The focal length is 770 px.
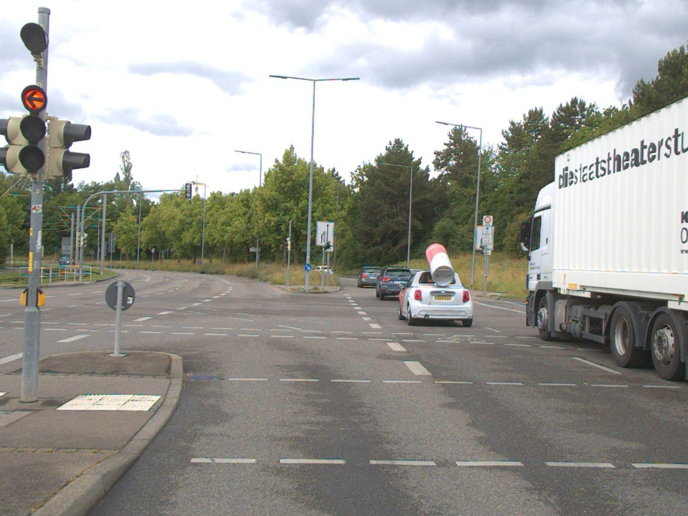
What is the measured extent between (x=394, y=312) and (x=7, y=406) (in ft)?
63.7

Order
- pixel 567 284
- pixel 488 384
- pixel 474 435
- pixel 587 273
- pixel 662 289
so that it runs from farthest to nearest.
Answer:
pixel 567 284 > pixel 587 273 > pixel 662 289 > pixel 488 384 > pixel 474 435

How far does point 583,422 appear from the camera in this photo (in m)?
7.57

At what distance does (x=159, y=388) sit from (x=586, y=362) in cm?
704

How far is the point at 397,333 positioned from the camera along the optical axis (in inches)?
690

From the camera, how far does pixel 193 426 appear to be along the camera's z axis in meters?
7.08

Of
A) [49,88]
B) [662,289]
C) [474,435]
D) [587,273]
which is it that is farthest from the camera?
[587,273]

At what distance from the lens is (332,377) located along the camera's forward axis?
10279 mm

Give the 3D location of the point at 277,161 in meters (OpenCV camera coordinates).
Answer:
(-5.45, -7.53, 62.83)

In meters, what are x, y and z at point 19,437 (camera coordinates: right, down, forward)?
(-2.71, 1.43, 6.44)

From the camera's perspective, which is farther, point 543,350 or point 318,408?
point 543,350

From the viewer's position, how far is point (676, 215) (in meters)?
10.4

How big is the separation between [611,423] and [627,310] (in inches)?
200

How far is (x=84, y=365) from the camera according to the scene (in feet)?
34.1

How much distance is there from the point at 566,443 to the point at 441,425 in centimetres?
122

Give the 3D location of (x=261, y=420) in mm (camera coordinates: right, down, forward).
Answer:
(-803, 1512, 7535)

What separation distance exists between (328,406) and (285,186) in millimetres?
54666

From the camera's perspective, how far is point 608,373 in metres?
11.3

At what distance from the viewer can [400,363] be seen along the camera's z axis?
1196cm

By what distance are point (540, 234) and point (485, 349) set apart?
164 inches

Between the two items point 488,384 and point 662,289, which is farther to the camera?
point 662,289

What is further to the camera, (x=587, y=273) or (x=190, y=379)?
(x=587, y=273)

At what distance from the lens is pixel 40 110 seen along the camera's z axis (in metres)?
7.68
